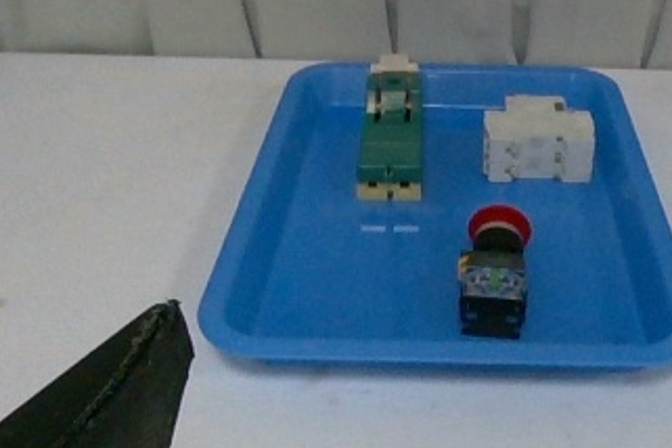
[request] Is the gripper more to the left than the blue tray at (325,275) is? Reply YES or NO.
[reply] NO
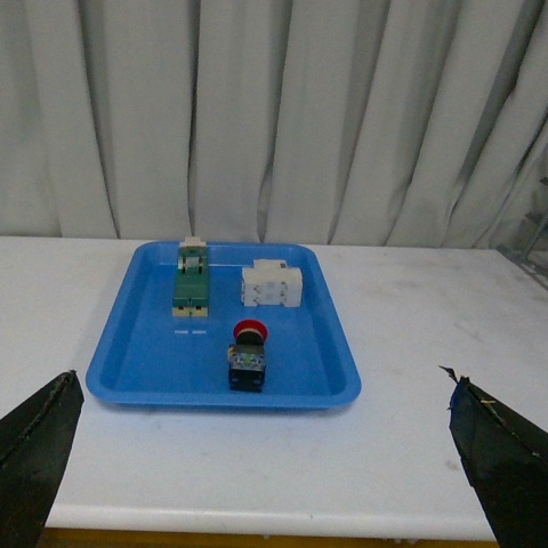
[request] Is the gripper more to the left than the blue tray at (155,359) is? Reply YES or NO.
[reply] NO
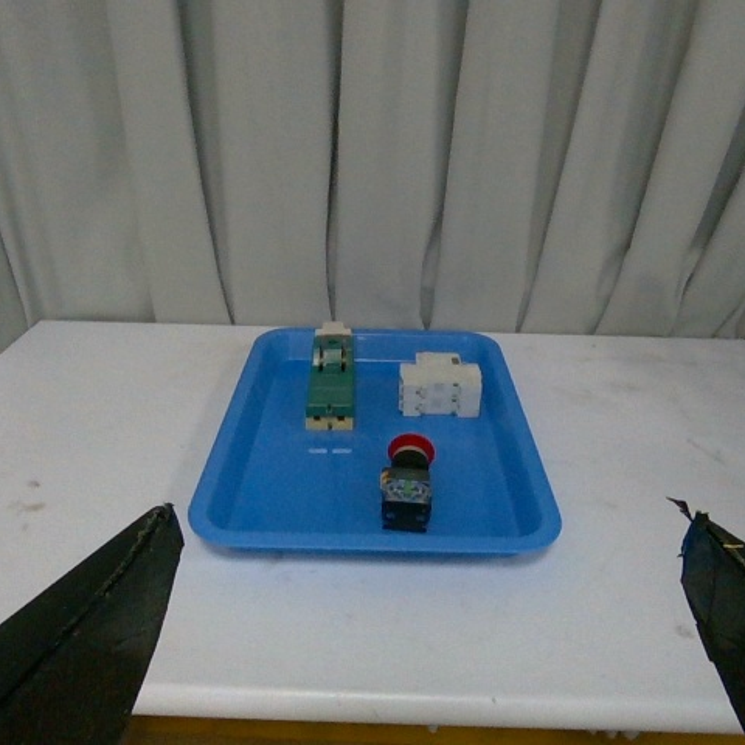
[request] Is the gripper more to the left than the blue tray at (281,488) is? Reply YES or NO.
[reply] NO
